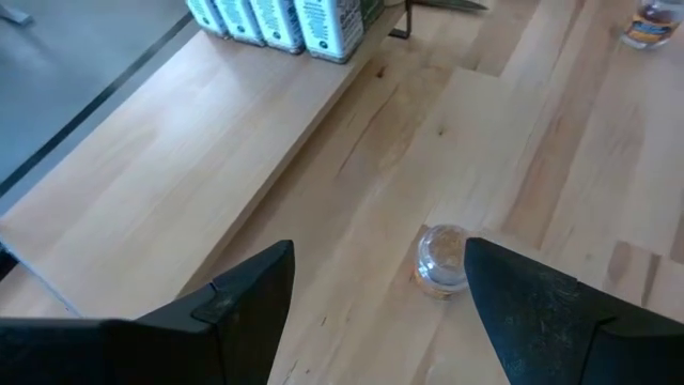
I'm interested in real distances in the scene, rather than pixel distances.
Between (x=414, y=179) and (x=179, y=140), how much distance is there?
0.697ft

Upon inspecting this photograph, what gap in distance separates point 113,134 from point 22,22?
281.5cm

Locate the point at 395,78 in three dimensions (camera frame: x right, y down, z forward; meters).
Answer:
(0.055, -0.124, 0.366)

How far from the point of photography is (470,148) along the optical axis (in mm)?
310

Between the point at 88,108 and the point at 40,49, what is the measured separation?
2.487 feet

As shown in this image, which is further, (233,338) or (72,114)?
(72,114)

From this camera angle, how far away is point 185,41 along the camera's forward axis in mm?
1821

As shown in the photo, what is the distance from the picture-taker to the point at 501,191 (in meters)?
0.285

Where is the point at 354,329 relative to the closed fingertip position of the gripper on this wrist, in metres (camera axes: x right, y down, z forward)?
(-0.003, 0.079, 0.142)

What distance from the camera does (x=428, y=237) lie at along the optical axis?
0.713ft

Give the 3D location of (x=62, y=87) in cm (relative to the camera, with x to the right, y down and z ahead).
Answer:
(-149.7, -57.6, 181.8)

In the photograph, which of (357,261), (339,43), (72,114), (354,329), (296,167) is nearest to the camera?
(354,329)

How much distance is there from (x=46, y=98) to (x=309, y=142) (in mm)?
2149

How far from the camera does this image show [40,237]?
28.0 centimetres

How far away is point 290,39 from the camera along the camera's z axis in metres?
0.321

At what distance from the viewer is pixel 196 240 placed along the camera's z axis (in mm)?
257

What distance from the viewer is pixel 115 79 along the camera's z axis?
1770 mm

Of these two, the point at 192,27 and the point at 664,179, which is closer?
the point at 664,179

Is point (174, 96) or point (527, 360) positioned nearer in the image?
point (527, 360)

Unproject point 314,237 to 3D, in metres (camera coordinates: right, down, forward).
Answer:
(-0.025, 0.036, 0.291)

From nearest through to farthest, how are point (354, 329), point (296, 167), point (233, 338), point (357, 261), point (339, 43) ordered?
point (233, 338) < point (354, 329) < point (357, 261) < point (339, 43) < point (296, 167)

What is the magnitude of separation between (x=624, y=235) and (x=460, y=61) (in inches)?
8.69

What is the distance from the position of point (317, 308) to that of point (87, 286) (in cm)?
17.0

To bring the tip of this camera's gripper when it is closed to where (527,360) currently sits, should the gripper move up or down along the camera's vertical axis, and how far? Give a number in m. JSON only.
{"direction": "down", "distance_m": 0.018}

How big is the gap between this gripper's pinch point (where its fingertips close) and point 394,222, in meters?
0.180

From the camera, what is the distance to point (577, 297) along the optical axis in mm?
66

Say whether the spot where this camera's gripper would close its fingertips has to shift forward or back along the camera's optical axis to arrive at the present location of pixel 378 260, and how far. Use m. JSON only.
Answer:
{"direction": "forward", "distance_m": 0.164}
